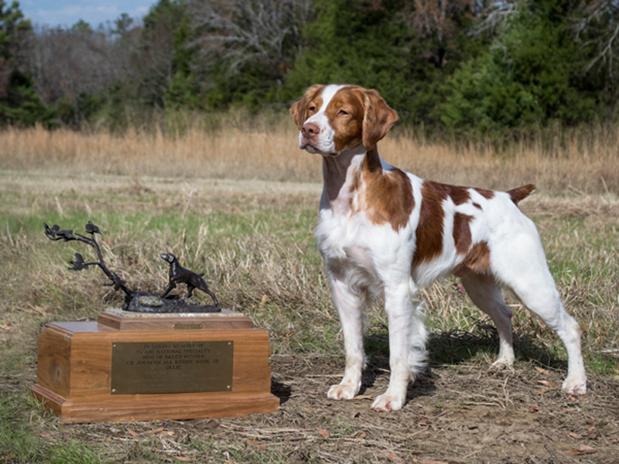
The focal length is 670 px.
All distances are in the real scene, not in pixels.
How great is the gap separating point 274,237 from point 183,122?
12.6 m

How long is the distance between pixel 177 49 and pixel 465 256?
31725 mm

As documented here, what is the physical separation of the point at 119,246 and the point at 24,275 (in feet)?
11.6

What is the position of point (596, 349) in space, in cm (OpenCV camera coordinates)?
(181, 74, 421)

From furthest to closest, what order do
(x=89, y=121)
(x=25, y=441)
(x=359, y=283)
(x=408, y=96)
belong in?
(x=89, y=121) → (x=408, y=96) → (x=359, y=283) → (x=25, y=441)

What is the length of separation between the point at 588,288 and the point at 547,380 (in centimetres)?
137

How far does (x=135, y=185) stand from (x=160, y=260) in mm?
6183

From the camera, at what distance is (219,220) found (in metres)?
8.55

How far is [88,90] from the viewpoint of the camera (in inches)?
1282

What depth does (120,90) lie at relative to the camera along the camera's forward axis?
3459 cm

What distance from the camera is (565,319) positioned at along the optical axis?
12.0ft

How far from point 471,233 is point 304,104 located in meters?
1.12

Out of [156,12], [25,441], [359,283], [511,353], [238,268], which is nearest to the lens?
[25,441]

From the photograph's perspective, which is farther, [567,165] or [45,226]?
[567,165]

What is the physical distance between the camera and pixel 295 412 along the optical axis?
126 inches

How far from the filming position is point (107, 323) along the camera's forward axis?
301cm

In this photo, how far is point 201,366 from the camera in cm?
301

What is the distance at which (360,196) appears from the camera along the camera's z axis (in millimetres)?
3287

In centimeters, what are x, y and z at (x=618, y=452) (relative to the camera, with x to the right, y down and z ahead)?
(131, 94, 283)

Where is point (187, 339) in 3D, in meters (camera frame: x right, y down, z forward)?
(-0.54, 0.48, 2.96)

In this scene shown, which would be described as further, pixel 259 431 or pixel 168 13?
pixel 168 13

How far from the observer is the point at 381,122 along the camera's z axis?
325cm
